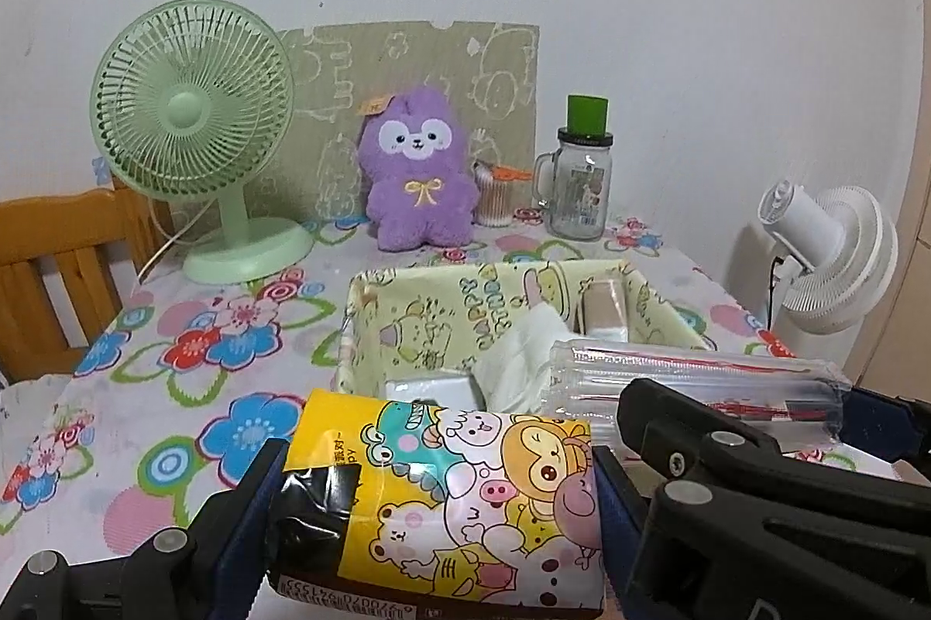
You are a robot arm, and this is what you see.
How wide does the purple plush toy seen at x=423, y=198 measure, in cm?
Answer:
11.9 centimeters.
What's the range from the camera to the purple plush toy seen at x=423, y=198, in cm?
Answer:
54.4 centimeters.
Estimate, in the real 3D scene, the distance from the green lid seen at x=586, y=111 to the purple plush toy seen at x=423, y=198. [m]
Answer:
0.227 meters.
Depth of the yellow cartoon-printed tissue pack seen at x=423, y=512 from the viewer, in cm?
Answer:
9.4 centimeters.
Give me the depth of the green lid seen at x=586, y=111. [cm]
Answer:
51.3 centimeters.
